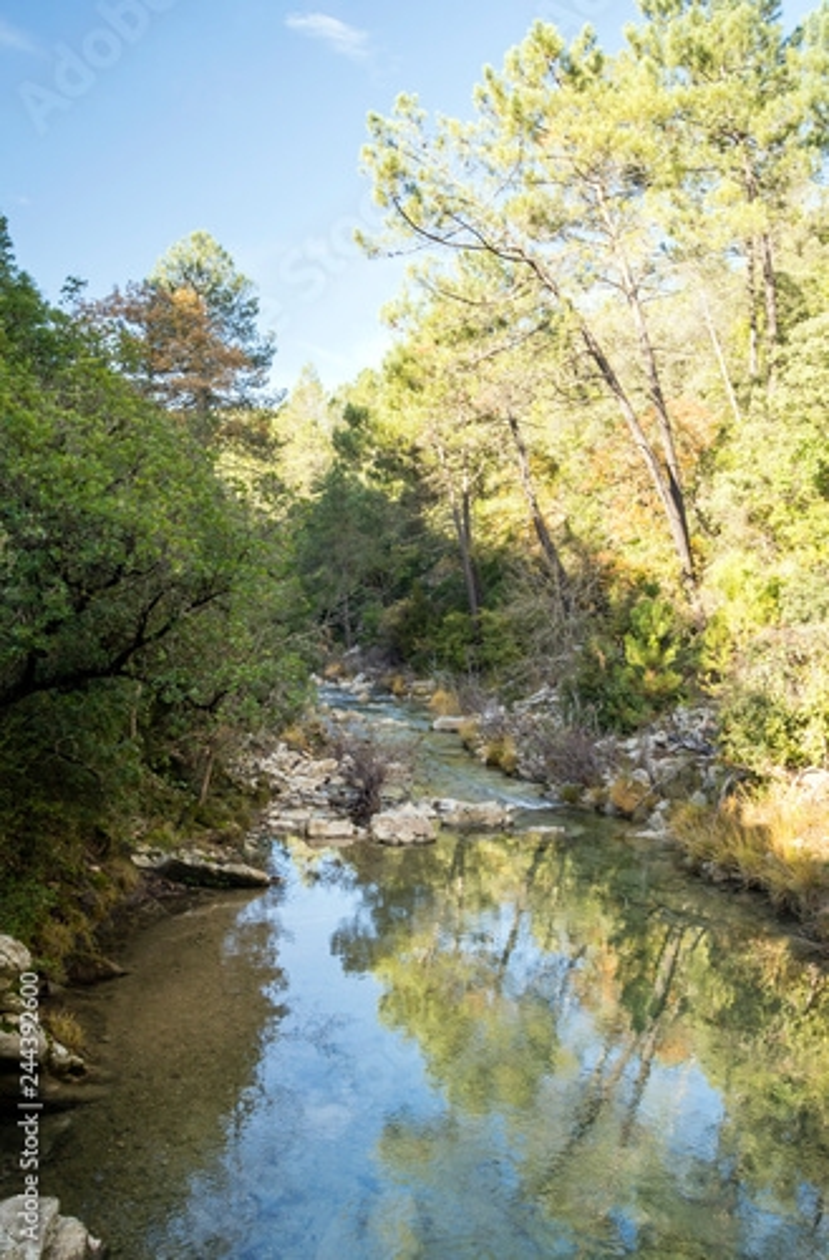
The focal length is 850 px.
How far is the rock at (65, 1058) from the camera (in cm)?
472.3
